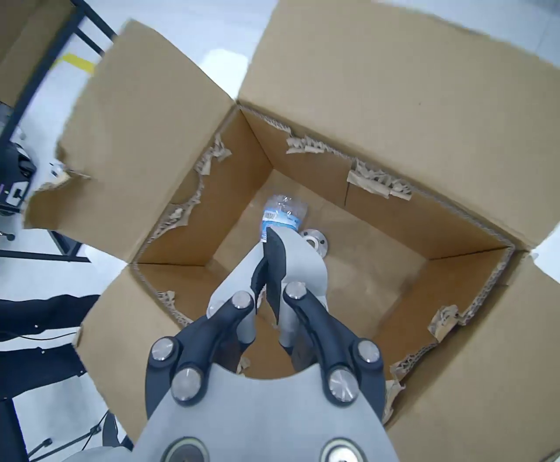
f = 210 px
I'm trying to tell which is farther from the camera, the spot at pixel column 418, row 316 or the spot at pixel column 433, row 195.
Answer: the spot at pixel column 418, row 316
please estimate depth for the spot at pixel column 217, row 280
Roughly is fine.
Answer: ~38 centimeters
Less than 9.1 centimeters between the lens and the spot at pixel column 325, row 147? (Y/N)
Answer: N
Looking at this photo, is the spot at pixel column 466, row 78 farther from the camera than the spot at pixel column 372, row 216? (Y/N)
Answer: N
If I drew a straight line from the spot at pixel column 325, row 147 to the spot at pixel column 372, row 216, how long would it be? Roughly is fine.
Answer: ~13 centimeters
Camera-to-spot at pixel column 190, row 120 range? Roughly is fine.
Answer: ~24 centimeters
